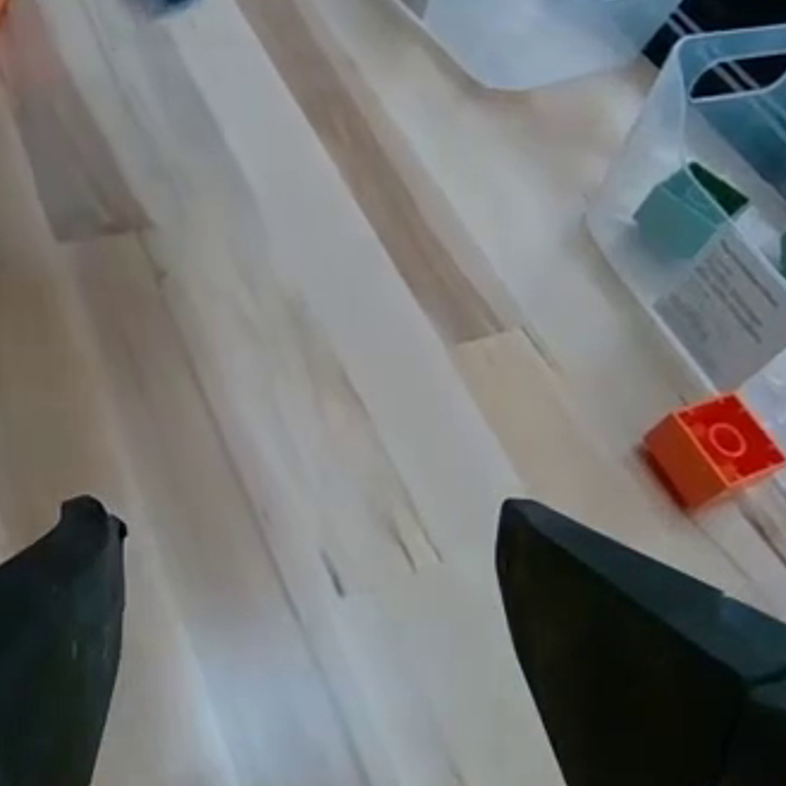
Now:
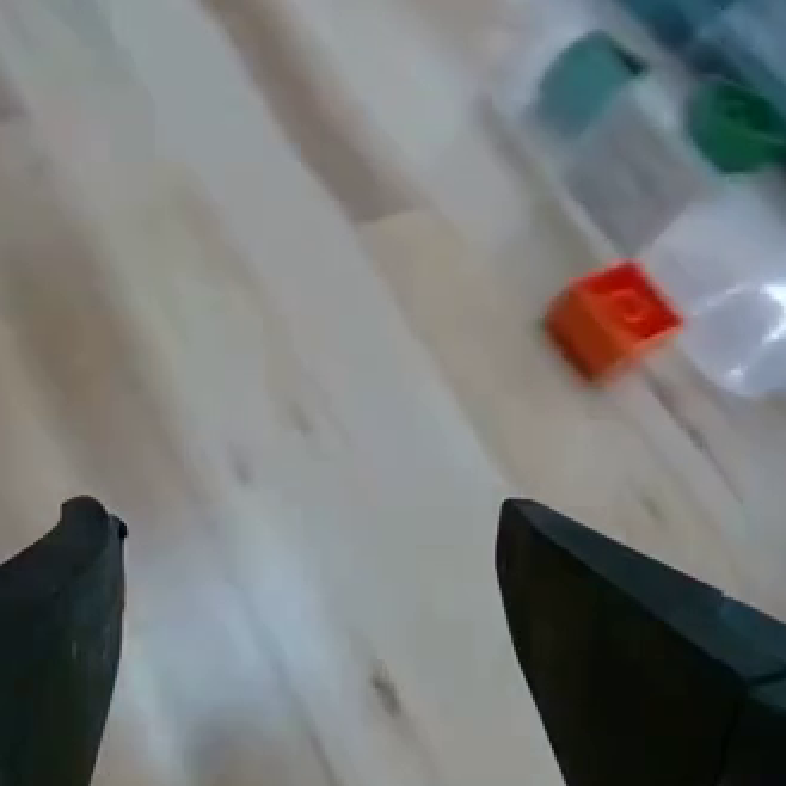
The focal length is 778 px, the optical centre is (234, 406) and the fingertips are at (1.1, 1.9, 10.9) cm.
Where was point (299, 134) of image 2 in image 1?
[399, 254]
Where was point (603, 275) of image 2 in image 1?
[701, 408]
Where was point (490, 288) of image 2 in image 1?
[585, 415]
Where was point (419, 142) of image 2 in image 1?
[515, 266]
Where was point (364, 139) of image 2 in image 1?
[461, 262]
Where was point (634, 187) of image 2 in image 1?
[732, 320]
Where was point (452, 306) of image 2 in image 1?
[546, 431]
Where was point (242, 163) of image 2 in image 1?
[344, 280]
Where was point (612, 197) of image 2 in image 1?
[710, 329]
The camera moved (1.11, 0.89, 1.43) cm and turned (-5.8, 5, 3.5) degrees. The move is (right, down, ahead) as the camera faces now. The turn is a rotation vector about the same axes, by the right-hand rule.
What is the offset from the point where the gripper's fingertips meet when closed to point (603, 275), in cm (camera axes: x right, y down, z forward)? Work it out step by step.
Same point in image 1: (701, 408)
Lens distortion: small
Without the rotation = (701, 408) rotated by (5.8, -5, -3.5) degrees = (613, 305)
Parallax in y = 305 - 275 = 30 px
Pixels from centre = 305 - 406 = -101 px
Depth = (focal length * move down - pixels from centre * move ahead) / parallax = (778 * 0.89 - (-101) * 1.43) / 30 = (692.42 - (-144.43)) / 30 = 836.85 / 30 = 27.9 cm
Right of the camera = (x - centre x) * depth / focal length = (603 - 234) * 27.9 / 778 = 13.2 cm
Down from the camera = (y - centre y) * depth / focal length = (275 - 406) * 27.9 / 778 = -4.7 cm
Offset = (right, down, depth) - fingertips = (13.2, -4.7, 27.9) - (1.1, 1.9, 10.9) = (12.1, -6.6, 17.0) cm
Between the fingers? no
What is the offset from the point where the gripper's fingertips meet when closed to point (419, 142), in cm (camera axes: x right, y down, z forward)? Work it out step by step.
Same point in image 1: (515, 266)
Lens distortion: small
Without the rotation = (515, 266) rotated by (5.8, -5, -3.5) degrees = (435, 173)
Parallax in y = 173 - 142 = 31 px
Pixels from centre = 173 - 406 = -233 px
Depth = (focal length * move down - pixels from centre * move ahead) / parallax = (778 * 0.89 - (-233) * 1.43) / 31 = (692.42 - (-333.19)) / 31 = 1025.61 / 31 = 33.1 cm
Right of the camera = (x - centre x) * depth / focal length = (419 - 234) * 33.1 / 778 = 7.9 cm
Down from the camera = (y - centre y) * depth / focal length = (142 - 406) * 33.1 / 778 = -11.2 cm
Offset = (right, down, depth) - fingertips = (7.9, -11.2, 33.1) - (1.1, 1.9, 10.9) = (6.8, -13.1, 22.2) cm
Between the fingers? no
